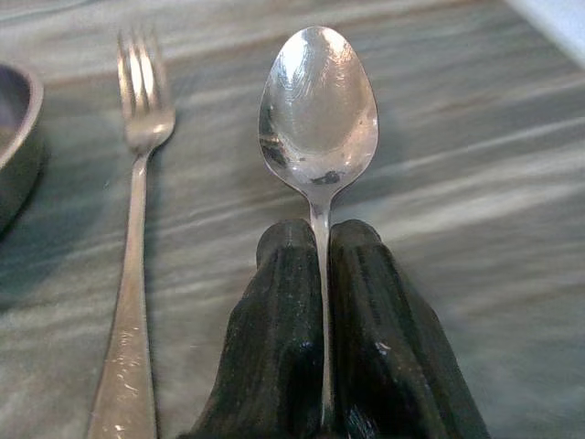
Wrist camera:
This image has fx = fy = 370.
(1) The spoon located at (318,110) is how far from the fork located at (138,183)?
(A) 1.6 centimetres (B) 7.2 centimetres (C) 3.4 centimetres
Solution: B
(2) When you look at this photo, can you tell me which of the two, the spot at pixel (112,120) or the spoon located at (318,110), is positioned farther away from the camera that took it?
(A) the spoon located at (318,110) (B) the spot at pixel (112,120)
Solution: B
(3) Tell me how far into the scene the fork located at (138,183) sits, measured from the camera.
(A) 3.9 centimetres (B) 26.3 centimetres (C) 13.9 centimetres (D) 7.4 centimetres
Solution: C
(4) Does the spot at pixel (33,108) fall at a range of less than 27 centimetres from the camera?
(A) Yes (B) No
Solution: A
